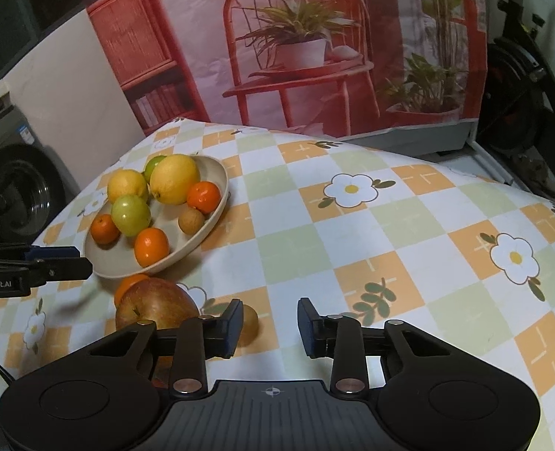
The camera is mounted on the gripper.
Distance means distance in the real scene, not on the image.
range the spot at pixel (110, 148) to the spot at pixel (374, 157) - 1178 millimeters
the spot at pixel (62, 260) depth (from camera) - 171 millimeters
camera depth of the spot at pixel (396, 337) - 78 millimeters
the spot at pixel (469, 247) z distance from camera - 200 millimeters
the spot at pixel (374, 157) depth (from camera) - 317 millimeters
